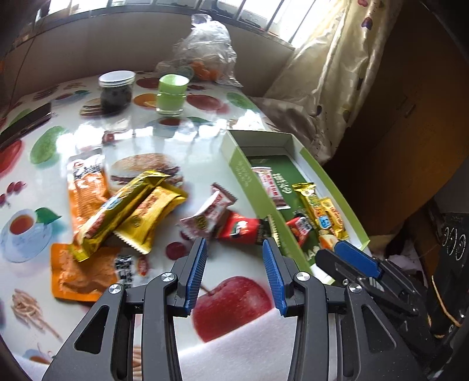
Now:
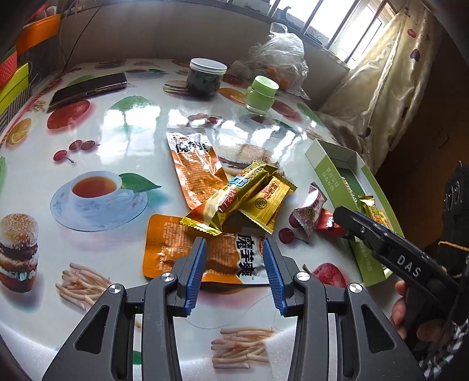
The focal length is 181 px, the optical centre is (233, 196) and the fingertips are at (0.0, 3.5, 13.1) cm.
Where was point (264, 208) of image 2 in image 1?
[140, 225]
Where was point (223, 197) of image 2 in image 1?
[92, 222]
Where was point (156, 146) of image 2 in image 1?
[62, 176]
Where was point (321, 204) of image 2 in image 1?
[221, 208]
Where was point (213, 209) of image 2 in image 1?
[81, 237]
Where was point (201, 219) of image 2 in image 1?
[77, 246]
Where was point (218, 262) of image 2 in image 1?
[100, 283]
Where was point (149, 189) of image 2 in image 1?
[52, 220]
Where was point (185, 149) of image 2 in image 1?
[80, 175]
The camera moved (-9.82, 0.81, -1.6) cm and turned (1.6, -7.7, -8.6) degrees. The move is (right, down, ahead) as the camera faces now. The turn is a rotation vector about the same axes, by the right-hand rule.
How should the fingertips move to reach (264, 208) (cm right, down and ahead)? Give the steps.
In image 1: (140, 225)
Lens distortion: too large to triangulate
Depth by eye ≈ 17.2 cm
Right of the camera ≈ 3.1 cm
Down from the camera ≈ 1.1 cm
Offset = (right, down, depth) − fingertips = (3.1, 1.1, 17.2) − (0.0, 3.5, 13.1) = (3.1, -2.4, 4.1) cm
Is that point where the fingertips would close? no
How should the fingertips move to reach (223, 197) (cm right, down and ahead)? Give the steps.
In image 1: (92, 222)
Lens distortion: too large to triangulate
Depth by eye ≈ 14.9 cm
Right of the camera = (x − centre x) × depth ÷ focal length = (223 − 233) × 14.9 ÷ 181 = -0.8 cm
Down from the camera = (y − centre y) × depth ÷ focal length = (197 − 196) × 14.9 ÷ 181 = 0.1 cm
Offset = (right, down, depth) − fingertips = (-0.8, 0.1, 14.9) − (0.0, 3.5, 13.1) = (-0.8, -3.4, 1.8) cm
Is that point where the fingertips would close? no
